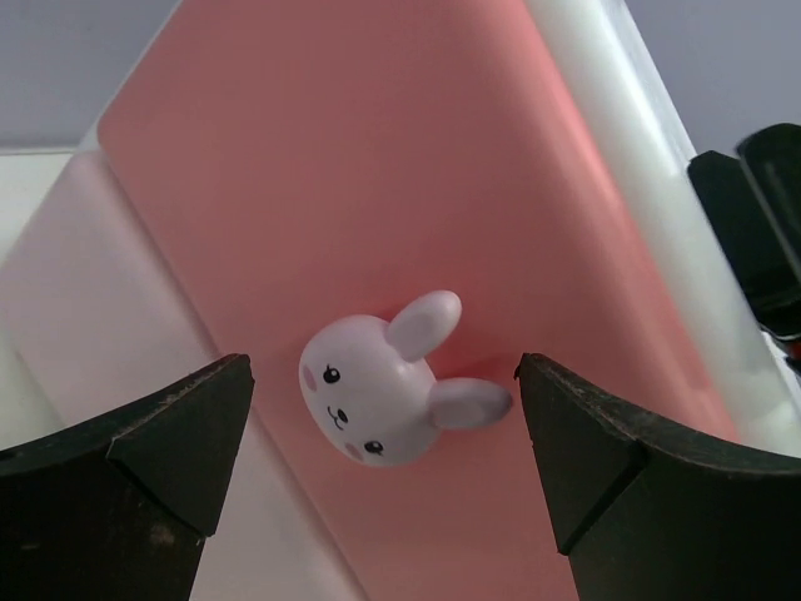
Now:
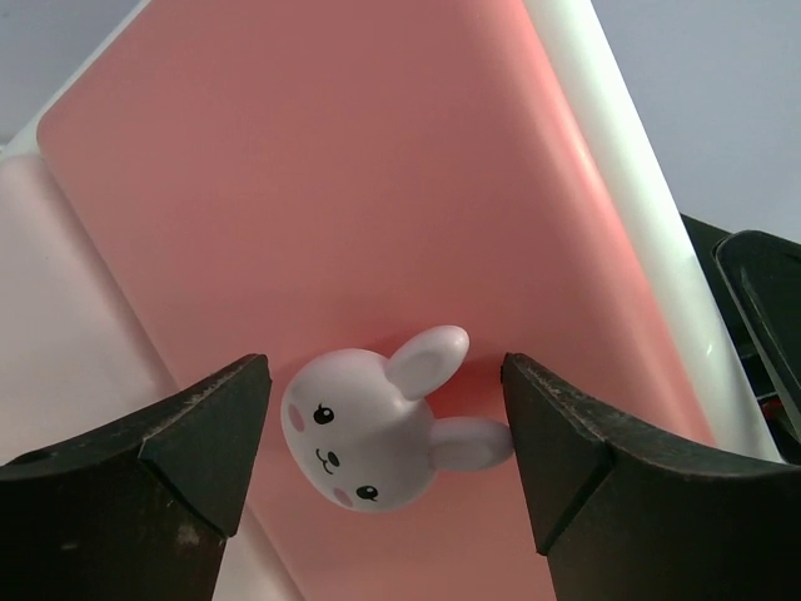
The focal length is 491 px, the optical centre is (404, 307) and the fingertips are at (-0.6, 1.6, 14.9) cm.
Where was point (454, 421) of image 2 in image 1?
[454, 382]
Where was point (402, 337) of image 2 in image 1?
[404, 303]
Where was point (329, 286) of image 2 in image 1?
[340, 262]
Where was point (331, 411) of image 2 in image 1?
[337, 371]
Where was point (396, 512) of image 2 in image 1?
[403, 466]
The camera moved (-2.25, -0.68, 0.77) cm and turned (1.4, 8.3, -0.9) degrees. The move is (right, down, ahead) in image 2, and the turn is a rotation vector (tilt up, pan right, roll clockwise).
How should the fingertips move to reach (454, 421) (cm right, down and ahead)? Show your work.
In image 1: (454, 382)
Lens distortion: small
Corrected for the turn = (454, 382) rotated by (-1.4, -8.3, 0.9) degrees = (381, 394)
Parallax in x = 381 − 454 = -73 px
Pixels from centre = 381 − 404 = -23 px
Depth = (focal length × move right − pixels from centre × move ahead) / parallax = (491 × (-2.25) − (-23) × 0.77) / (-73) = (-1104.75 − (-17.71)) / (-73) = -1087.04 / (-73) = 14.9 cm
Right of the camera = (x − centre x) × depth / focal length = (454 − 404) × 14.9 / 491 = 1.5 cm
Down from the camera = (y − centre y) × depth / focal length = (421 − 307) × 14.9 / 491 = 3.5 cm
Offset = (right, down, depth) − fingertips = (1.5, 3.5, 14.9) − (-0.6, 1.6, 14.9) = (2.1, 1.9, 0.0) cm
Would closing now pinch that exact spot? maybe
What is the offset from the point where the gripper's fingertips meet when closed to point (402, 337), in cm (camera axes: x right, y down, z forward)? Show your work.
In image 1: (404, 303)
Lens distortion: small
Corrected for the turn = (404, 303) rotated by (-1.4, -8.3, 0.9) degrees = (332, 314)
Parallax in x = 332 − 402 = -70 px
Pixels from centre = 332 − 404 = -72 px
Depth = (focal length × move right − pixels from centre × move ahead) / parallax = (491 × (-2.25) − (-72) × 0.77) / (-70) = (-1104.75 − (-55.44)) / (-70) = -1049.31 / (-70) = 15.0 cm
Right of the camera = (x − centre x) × depth / focal length = (402 − 404) × 15.0 / 491 = -0.1 cm
Down from the camera = (y − centre y) × depth / focal length = (337 − 307) × 15.0 / 491 = 0.9 cm
Offset = (right, down, depth) − fingertips = (-0.1, 0.9, 15.0) − (-0.6, 1.6, 14.9) = (0.5, -0.7, 0.1) cm
Would closing now pinch that exact spot? maybe
